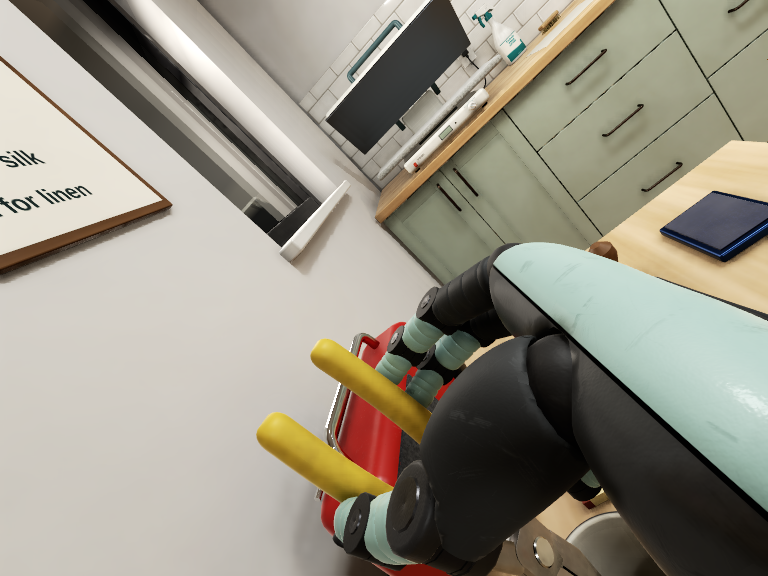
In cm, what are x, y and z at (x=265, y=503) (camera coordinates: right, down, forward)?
(-11.6, 21.1, 38.1)

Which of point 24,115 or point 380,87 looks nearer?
point 24,115

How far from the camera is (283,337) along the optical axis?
22.91 inches

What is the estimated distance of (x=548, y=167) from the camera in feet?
4.85

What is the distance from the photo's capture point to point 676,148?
1.42 m

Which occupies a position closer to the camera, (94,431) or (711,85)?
(94,431)

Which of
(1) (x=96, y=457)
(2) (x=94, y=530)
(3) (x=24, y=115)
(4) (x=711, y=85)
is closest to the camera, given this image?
(2) (x=94, y=530)

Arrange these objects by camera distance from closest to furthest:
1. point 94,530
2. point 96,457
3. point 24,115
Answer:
point 94,530 < point 96,457 < point 24,115

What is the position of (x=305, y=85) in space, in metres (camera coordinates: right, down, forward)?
(-0.391, -1.008, 1.930)

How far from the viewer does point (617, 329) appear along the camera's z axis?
6.3cm

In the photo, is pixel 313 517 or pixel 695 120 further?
pixel 695 120

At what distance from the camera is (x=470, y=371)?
0.08m

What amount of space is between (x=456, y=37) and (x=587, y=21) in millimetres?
481

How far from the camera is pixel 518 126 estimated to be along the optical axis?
1409mm

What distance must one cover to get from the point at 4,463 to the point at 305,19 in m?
2.08

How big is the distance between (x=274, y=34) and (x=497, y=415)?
222.9cm

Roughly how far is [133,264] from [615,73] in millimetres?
1565

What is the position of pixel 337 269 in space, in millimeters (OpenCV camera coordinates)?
(-110, -44, 920)

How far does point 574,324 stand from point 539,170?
1.57 m

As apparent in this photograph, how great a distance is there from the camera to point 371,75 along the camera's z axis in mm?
1493

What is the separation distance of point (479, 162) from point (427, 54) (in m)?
0.49

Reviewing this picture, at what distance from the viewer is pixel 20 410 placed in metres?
0.28

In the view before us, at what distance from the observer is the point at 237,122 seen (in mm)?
1358
